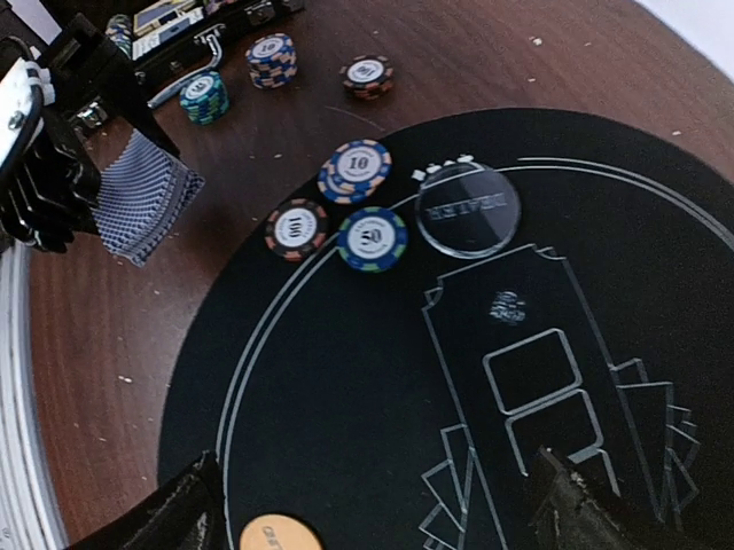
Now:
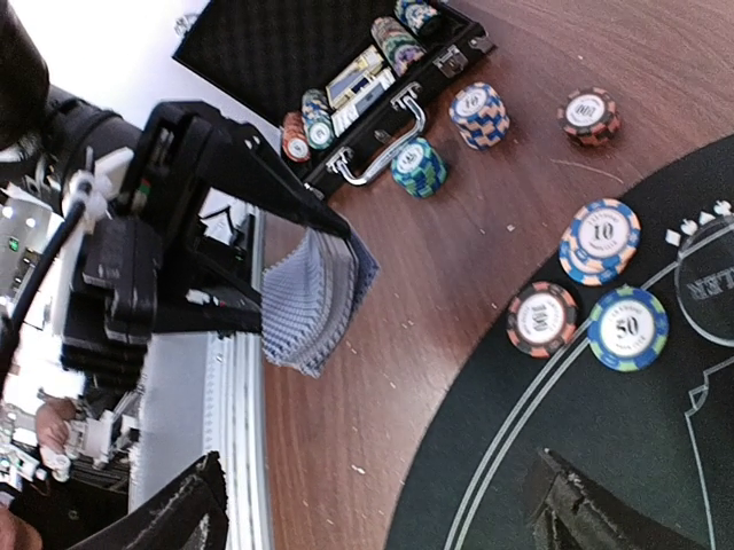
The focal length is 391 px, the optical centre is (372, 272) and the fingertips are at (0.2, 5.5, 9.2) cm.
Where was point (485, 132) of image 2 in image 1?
[273, 74]
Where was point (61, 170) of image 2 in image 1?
out of view
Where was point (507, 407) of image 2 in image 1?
[264, 304]
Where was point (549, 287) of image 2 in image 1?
[306, 202]
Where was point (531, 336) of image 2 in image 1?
[286, 241]
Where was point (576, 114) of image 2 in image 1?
[356, 72]
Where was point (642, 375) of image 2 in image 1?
[384, 275]
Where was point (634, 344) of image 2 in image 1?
[377, 250]
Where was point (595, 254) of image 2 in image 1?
[349, 179]
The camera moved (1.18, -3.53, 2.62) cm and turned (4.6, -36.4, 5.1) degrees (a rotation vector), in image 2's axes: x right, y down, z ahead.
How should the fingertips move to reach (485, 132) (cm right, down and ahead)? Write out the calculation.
In image 1: (273, 74)
Lens distortion: too large to triangulate
Estimated depth: about 26.7 cm
Right of the camera: about 8.3 cm
Down from the camera: about -10.3 cm
From the fingertips = (right, down, depth) - fingertips = (8.3, -10.3, 26.7) - (0.2, 5.5, 9.2) = (8.1, -15.8, 17.5) cm
Is that point where the fingertips would close? no
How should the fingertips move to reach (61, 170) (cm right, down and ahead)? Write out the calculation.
In image 1: out of view, so can't triangulate
Estimated depth: about 13.0 cm
Right of the camera: about -13.8 cm
Down from the camera: about -4.5 cm
From the fingertips = (right, down, depth) - fingertips = (-13.8, -4.5, 13.0) - (0.2, 5.5, 9.2) = (-14.0, -10.0, 3.8) cm
Is that point where the fingertips would close? no
